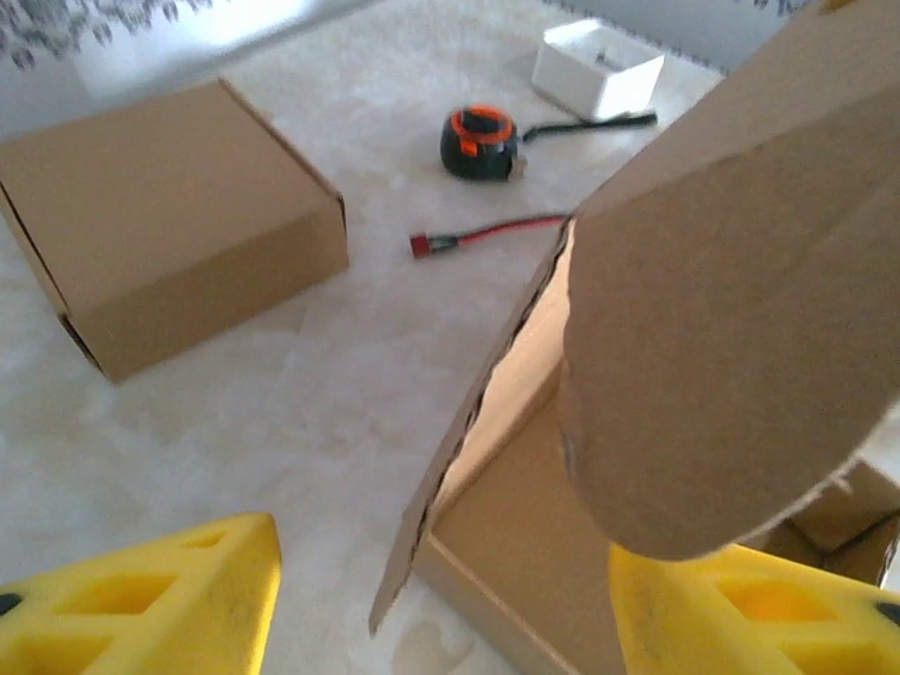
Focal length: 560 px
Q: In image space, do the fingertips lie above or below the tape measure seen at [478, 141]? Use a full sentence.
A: In the photo, the fingertips are below the tape measure seen at [478, 141].
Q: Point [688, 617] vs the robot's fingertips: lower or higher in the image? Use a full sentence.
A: Point [688, 617] is lower in the image.
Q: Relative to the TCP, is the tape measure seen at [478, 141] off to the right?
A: yes
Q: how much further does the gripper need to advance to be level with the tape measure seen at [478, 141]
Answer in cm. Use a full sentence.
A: Looking down the gripper's axis, the fingertips are behind the tape measure seen at [478, 141] by 34 centimeters.
